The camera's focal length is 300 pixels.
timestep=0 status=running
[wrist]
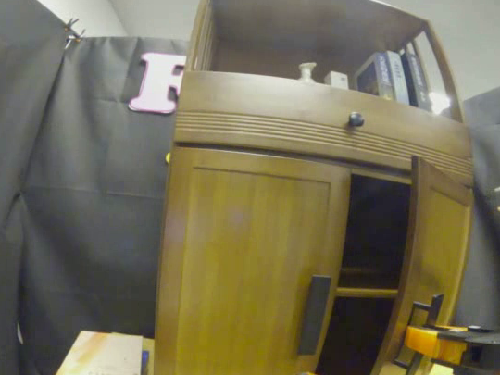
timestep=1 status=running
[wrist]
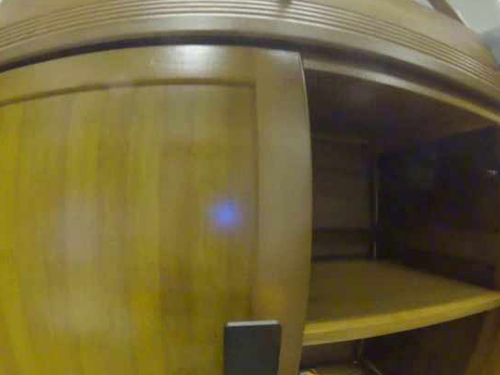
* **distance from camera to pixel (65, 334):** 6 inches
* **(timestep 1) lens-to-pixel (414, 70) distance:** 9 inches
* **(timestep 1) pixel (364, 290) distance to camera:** 12 inches
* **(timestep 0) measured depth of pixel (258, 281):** 18 inches
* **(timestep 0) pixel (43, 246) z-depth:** 32 inches
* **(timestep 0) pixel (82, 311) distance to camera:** 32 inches
